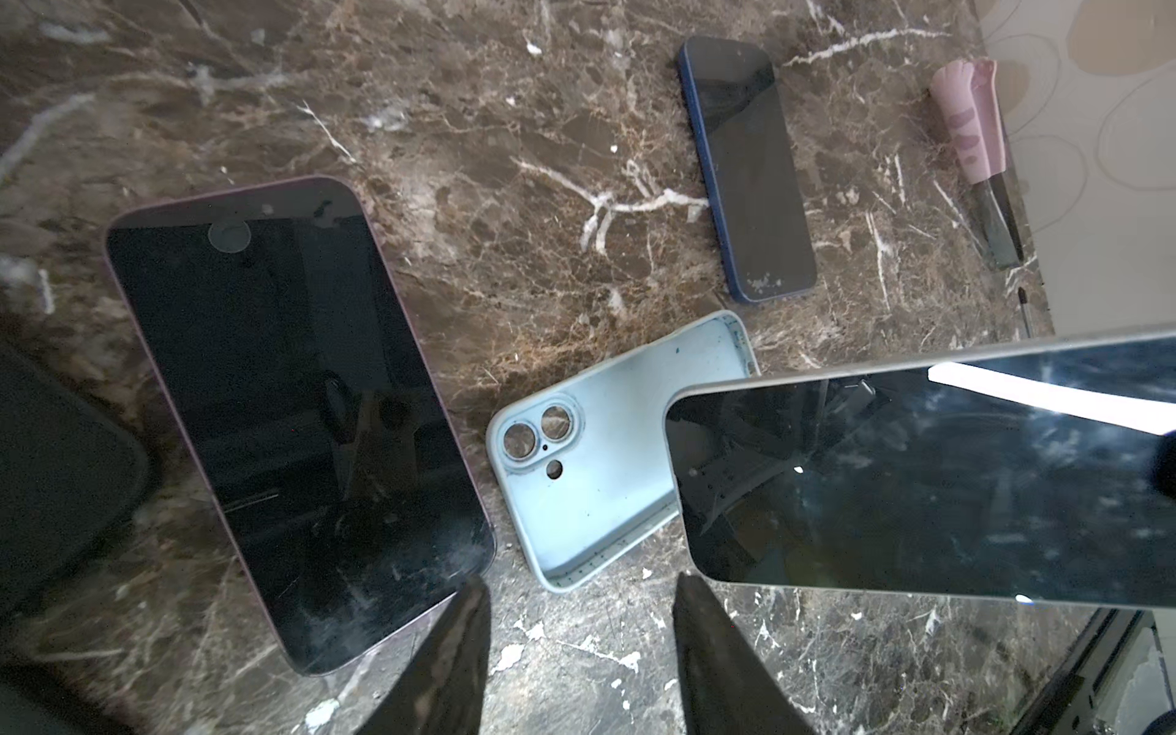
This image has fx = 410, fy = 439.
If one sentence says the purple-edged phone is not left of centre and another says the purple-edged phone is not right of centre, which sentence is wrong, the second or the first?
the first
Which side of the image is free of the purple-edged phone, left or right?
right
